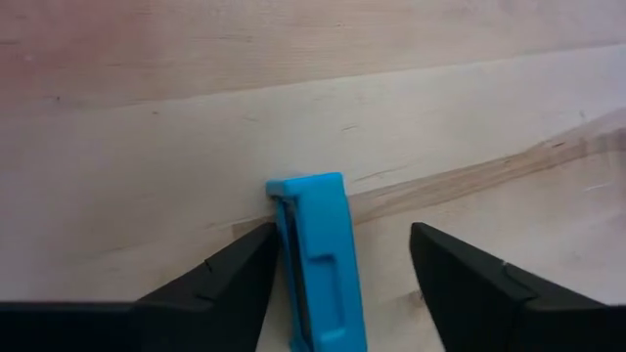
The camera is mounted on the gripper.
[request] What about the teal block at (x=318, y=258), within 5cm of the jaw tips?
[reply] Yes
